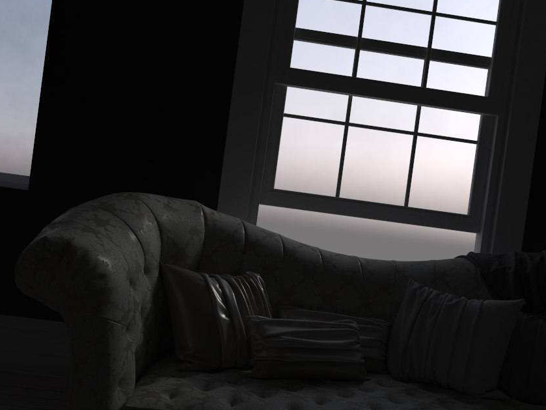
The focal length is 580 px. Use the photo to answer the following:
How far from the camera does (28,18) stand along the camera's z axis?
3845 mm

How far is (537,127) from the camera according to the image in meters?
3.47

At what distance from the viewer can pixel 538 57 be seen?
348 centimetres

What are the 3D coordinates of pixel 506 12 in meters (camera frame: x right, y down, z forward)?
(1.41, -1.16, 3.51)

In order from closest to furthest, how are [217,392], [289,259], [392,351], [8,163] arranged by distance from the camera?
[217,392] < [392,351] < [289,259] < [8,163]

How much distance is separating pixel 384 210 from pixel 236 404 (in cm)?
184

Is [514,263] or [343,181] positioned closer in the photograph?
[514,263]

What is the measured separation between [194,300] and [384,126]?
1.76 metres

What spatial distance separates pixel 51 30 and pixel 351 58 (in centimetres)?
179

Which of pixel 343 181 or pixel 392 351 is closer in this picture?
pixel 392 351

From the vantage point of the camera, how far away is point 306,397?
2.10 meters

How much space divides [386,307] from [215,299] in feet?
3.01

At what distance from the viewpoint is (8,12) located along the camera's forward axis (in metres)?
3.84

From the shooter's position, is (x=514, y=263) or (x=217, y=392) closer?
(x=217, y=392)

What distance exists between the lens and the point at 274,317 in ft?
9.05

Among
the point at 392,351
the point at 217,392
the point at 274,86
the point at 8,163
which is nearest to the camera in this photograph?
the point at 217,392

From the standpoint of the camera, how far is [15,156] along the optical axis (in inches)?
150

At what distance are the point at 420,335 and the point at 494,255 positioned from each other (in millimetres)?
717

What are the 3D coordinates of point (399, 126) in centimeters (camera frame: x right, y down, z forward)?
(78, -48, 354)

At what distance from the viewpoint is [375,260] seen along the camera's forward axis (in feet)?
9.93

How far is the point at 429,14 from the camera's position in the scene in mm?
3515

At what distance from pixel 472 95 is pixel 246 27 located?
4.63 ft

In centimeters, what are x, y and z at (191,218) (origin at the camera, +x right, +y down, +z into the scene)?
(-38, 6, 270)
